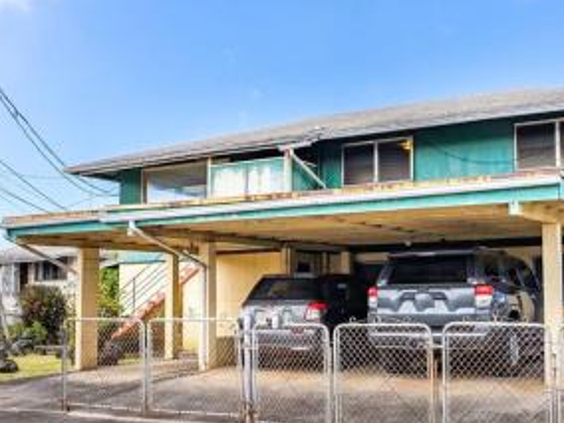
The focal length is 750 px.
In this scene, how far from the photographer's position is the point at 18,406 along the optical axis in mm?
11711

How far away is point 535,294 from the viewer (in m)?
13.1

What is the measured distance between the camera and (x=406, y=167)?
1652 centimetres

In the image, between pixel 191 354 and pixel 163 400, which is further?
pixel 191 354

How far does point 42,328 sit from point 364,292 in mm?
11078

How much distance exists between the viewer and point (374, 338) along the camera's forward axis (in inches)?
409

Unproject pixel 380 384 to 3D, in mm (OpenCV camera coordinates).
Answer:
(1543, 2701, 11537)

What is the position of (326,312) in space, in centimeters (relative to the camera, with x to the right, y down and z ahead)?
(77, 172, 1270)

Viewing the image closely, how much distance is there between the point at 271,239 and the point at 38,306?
963 cm

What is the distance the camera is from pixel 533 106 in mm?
14509

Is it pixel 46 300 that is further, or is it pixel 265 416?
pixel 46 300

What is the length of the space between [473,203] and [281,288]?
170 inches

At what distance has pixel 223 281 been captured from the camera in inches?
716

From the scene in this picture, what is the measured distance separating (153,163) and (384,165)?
6.11 metres

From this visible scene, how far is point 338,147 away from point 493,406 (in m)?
9.04

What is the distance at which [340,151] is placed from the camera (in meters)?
17.4

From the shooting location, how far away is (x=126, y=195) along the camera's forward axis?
21201mm

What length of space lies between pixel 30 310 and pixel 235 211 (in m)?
12.5

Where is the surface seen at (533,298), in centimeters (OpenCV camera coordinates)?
(445, 154, 1288)

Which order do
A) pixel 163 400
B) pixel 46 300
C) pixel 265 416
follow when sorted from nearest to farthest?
1. pixel 265 416
2. pixel 163 400
3. pixel 46 300

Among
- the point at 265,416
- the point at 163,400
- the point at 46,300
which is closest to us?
the point at 265,416

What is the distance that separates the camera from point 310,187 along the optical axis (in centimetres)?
1714
